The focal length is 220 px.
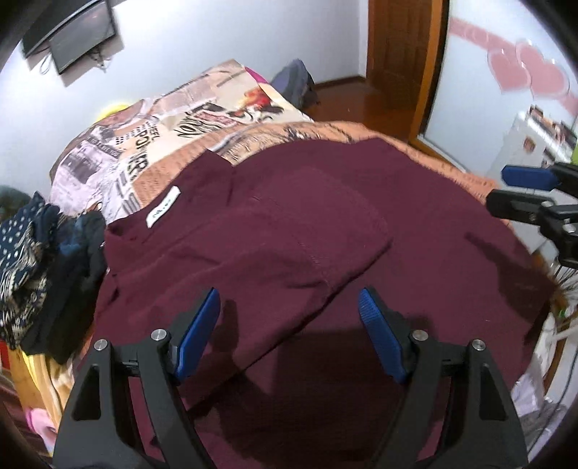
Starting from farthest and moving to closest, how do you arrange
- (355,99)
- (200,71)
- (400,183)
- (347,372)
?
(355,99), (200,71), (400,183), (347,372)

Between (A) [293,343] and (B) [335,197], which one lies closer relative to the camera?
(A) [293,343]

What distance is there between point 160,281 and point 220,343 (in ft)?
0.262

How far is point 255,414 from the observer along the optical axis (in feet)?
0.302

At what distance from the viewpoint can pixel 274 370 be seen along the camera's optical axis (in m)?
0.108

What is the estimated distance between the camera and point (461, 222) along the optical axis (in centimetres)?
14.9

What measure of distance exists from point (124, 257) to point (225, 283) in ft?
0.500

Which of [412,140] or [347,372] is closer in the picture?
[347,372]

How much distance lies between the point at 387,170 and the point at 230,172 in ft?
0.569

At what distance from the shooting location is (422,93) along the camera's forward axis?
2.640 feet

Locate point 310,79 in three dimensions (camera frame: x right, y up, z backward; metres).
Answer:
(0.144, 1.043, -1.228)

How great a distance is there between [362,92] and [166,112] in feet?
5.580

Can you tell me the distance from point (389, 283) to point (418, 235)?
0.170ft

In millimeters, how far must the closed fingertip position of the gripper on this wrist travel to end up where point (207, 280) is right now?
53

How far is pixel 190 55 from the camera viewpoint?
0.901m

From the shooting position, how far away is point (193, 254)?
15.2cm

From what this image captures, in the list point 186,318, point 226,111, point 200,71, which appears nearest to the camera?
point 186,318

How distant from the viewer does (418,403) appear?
3.9 cm

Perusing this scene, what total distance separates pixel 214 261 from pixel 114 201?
294 mm

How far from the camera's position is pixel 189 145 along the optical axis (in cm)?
29.5

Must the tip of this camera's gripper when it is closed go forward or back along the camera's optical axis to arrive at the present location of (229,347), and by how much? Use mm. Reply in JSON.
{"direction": "back", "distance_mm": 20}

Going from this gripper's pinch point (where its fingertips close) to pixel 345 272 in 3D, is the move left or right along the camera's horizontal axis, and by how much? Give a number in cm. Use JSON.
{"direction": "right", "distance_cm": 3.3}

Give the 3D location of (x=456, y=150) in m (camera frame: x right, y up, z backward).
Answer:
(0.871, 0.436, -0.852)

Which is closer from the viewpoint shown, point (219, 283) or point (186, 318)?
point (186, 318)

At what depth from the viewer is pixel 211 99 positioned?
532 millimetres

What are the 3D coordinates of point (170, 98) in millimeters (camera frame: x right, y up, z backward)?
(-349, 399, -492)

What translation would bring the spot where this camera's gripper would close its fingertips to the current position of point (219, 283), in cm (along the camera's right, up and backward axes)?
(-4.3, 0.5, -0.1)
